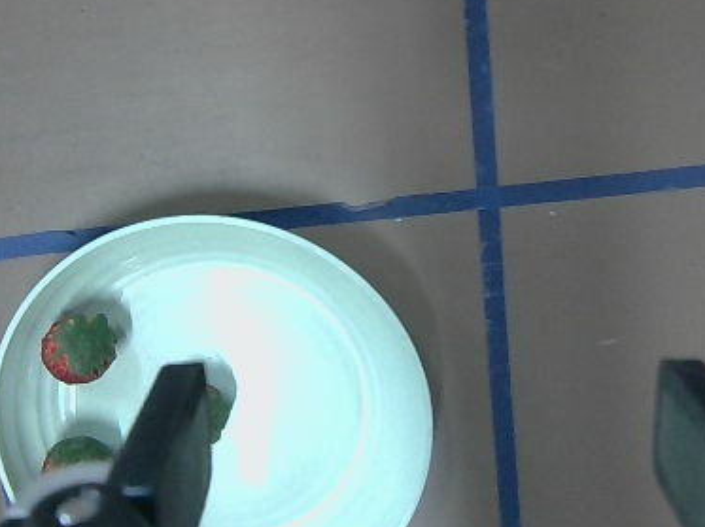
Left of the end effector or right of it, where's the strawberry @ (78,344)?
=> left
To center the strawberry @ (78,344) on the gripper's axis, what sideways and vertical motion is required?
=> 139 millimeters left, 75 millimeters down
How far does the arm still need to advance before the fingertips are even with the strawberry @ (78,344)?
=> roughly 202 millimeters
